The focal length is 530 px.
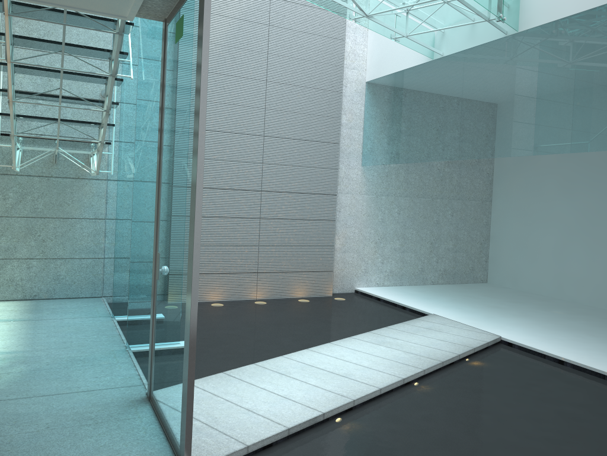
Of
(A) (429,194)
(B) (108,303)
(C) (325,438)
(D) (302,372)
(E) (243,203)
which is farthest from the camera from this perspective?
(A) (429,194)

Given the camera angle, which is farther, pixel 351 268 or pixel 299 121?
pixel 351 268

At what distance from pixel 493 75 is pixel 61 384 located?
4.23m

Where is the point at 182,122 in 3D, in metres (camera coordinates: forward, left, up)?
(2.38, 0.55, 0.39)

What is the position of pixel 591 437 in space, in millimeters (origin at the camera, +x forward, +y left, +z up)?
(2778, -1525, -1201)

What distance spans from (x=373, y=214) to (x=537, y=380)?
11.4ft

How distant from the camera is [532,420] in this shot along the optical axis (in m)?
2.97

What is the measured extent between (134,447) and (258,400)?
77cm

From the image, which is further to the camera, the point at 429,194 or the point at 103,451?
the point at 429,194

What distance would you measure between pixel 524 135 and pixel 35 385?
4.04 m

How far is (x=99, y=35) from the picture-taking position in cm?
532

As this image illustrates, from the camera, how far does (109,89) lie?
379 cm

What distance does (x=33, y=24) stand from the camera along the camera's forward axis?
16.6 ft

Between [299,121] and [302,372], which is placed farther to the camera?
[299,121]

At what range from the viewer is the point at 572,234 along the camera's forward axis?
657cm

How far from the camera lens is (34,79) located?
5078mm

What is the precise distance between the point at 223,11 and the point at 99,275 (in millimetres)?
3088

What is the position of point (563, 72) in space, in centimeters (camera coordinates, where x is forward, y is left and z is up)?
(414, -205, 108)

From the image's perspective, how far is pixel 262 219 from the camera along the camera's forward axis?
6.00m

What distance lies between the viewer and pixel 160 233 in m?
2.73

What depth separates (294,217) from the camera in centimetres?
617

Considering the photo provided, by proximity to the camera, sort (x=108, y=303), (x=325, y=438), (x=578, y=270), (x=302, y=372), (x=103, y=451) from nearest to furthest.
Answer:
(x=103, y=451)
(x=325, y=438)
(x=302, y=372)
(x=108, y=303)
(x=578, y=270)

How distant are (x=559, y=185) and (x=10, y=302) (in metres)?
6.44
